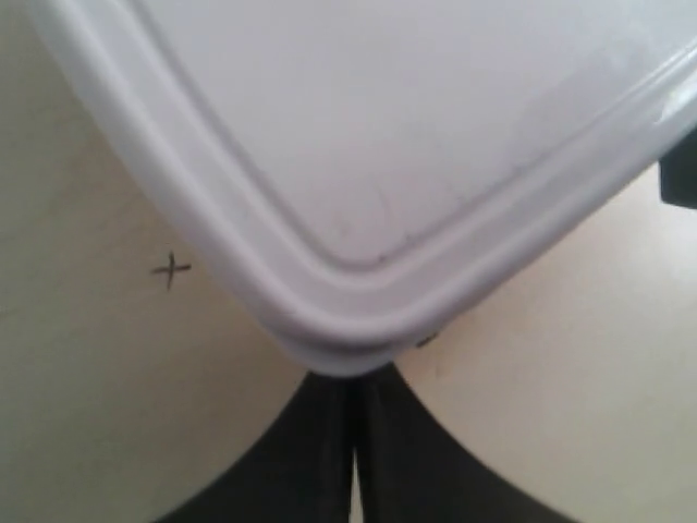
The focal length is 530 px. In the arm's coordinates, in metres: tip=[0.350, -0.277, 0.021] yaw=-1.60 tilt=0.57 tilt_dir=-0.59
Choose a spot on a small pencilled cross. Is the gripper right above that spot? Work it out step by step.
Small pencilled cross: at (169, 269)
Where the gripper would land: (311, 362)
Offset right in the picture ≈ -0.039 m
Offset up in the picture ≈ 0.026 m
Picture right, in the arm's axes = (cos(yaw), sin(yaw)) = (cos(-1.60), sin(-1.60)) = (-0.029, -1.000)
Picture up, in the arm's axes = (-sin(yaw), cos(yaw)) = (1.000, -0.029)
Move = offset right * picture right + offset up * picture up = -0.039 * (-0.029, -1.000) + 0.026 * (1.000, -0.029) = (0.027, 0.038) m
New position = tip + move = (0.350, -0.277) + (0.027, 0.038) = (0.377, -0.239) m
Distance to move = sqrt(0.027^2 + 0.038^2) = 0.047 m
Lined up (within 0.02 m)? 0.047 >= 0.02, so no
